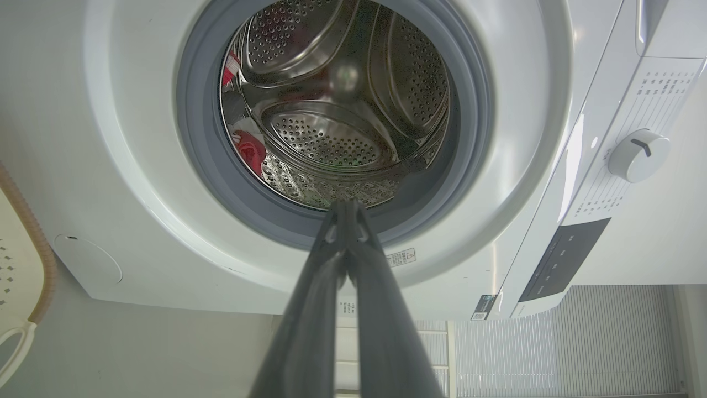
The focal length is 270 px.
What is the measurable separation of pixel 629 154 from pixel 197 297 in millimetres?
611

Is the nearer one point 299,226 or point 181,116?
point 181,116

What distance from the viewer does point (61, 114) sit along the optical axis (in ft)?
0.93

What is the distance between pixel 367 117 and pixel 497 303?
0.49 meters

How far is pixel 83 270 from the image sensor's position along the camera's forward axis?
0.43m

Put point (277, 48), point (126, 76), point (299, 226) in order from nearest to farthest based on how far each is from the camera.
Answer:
point (126, 76) < point (299, 226) < point (277, 48)

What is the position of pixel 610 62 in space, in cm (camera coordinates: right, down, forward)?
(24.0, -12.2, 24.0)

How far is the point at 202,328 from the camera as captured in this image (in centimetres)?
87.7

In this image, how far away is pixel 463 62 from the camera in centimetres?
25.4

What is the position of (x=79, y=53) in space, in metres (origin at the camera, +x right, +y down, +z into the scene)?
(-0.264, -0.136, 0.250)

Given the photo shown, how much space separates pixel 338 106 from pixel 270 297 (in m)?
0.46

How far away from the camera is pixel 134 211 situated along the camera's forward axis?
35.3 centimetres

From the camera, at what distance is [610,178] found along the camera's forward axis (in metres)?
0.31

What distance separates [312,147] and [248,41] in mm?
283

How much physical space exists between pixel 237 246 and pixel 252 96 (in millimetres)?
417

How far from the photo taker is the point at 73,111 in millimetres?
281

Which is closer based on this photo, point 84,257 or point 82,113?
point 82,113

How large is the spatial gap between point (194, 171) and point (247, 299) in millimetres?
226

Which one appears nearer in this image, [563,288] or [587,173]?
[587,173]

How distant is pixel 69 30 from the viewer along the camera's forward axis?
0.24 meters

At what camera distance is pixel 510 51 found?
0.25 meters

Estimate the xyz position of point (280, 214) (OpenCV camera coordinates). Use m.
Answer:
(-0.105, 0.031, 0.406)

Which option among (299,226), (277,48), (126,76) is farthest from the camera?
(277,48)
